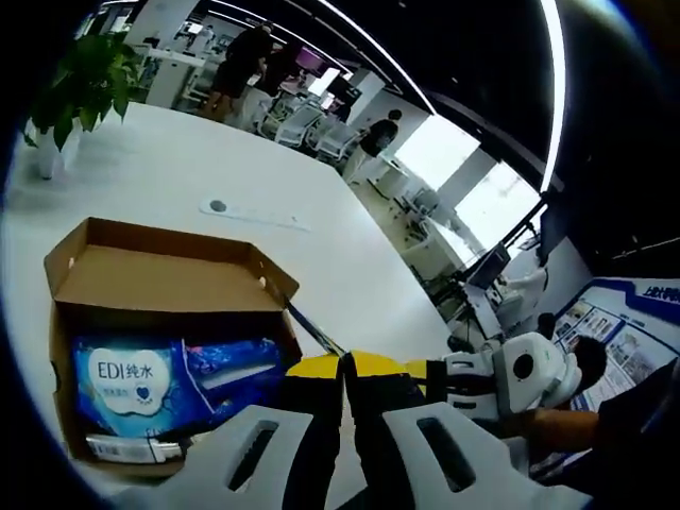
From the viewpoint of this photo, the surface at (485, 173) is 422.2 centimetres away.
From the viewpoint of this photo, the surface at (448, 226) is 404.1 centimetres away.
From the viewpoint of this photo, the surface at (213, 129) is 64.9 centimetres away.
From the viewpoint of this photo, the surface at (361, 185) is 452.8 centimetres away.
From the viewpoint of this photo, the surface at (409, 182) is 499.2 centimetres away.
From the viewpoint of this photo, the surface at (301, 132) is 240.3 centimetres away.
